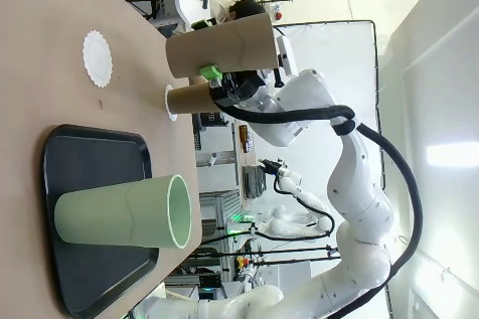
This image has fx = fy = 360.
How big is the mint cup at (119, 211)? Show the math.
Physical size ~ 17.6 cm
Endpoints: (54, 211), (190, 211)
Apparent size = 190 - 54 = 136 px
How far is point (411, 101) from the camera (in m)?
3.529
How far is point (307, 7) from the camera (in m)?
3.674
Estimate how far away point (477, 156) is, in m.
2.386
